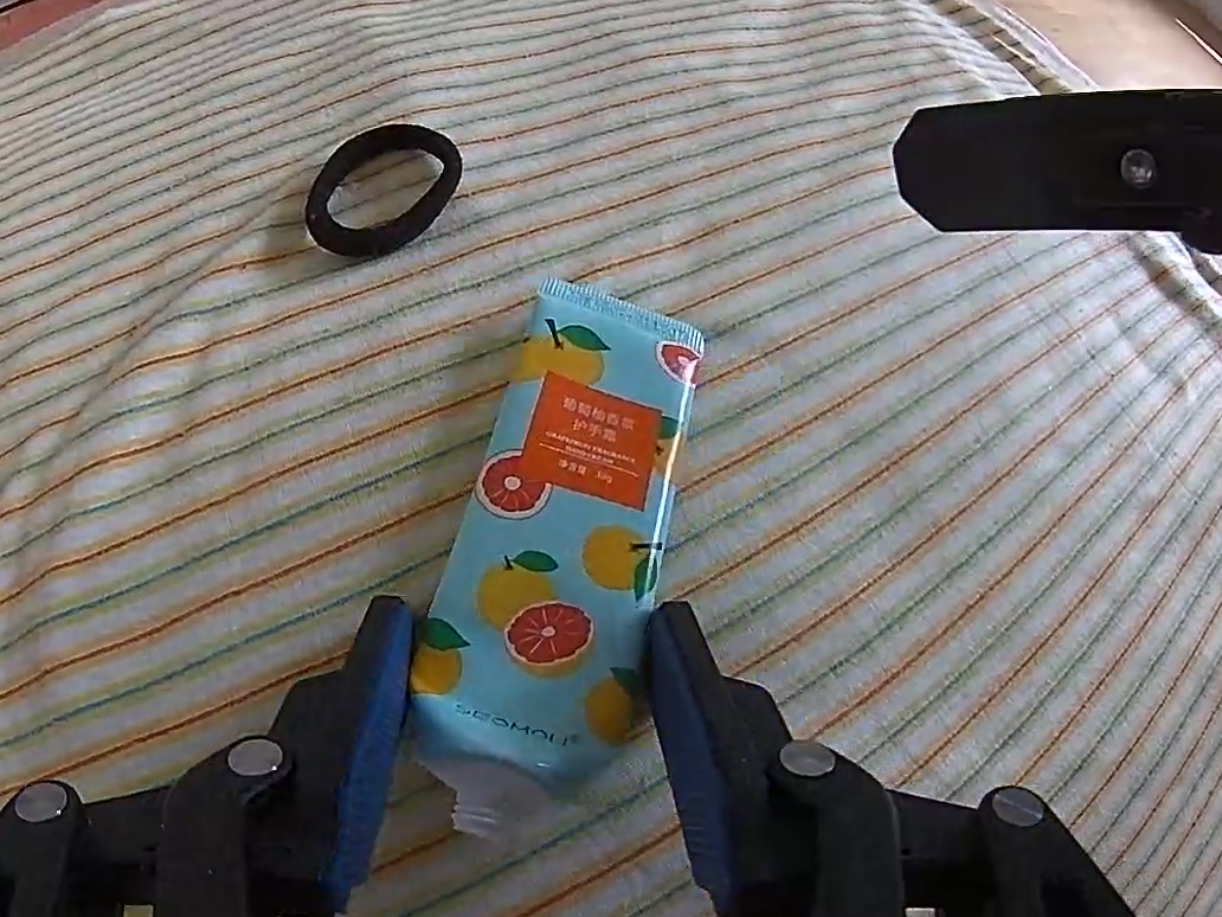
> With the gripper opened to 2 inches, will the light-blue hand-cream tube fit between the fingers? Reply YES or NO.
YES
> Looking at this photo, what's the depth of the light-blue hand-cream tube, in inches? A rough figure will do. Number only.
5
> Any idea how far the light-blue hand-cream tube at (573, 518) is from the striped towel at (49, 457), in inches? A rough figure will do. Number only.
4
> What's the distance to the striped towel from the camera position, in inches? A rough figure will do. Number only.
5
